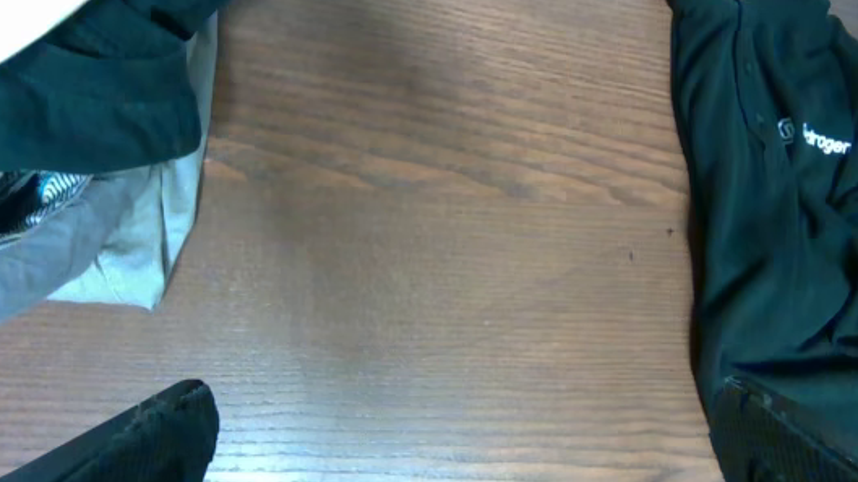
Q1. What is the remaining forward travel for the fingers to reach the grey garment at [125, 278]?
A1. It's 15.0 cm.

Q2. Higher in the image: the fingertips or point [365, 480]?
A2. The fingertips are higher in the image.

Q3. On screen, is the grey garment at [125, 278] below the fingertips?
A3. No.

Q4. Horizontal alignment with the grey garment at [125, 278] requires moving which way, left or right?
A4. Pretty sure it's left.

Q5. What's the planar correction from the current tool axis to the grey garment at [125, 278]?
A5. Go 16.9 cm left and 6.9 cm down.

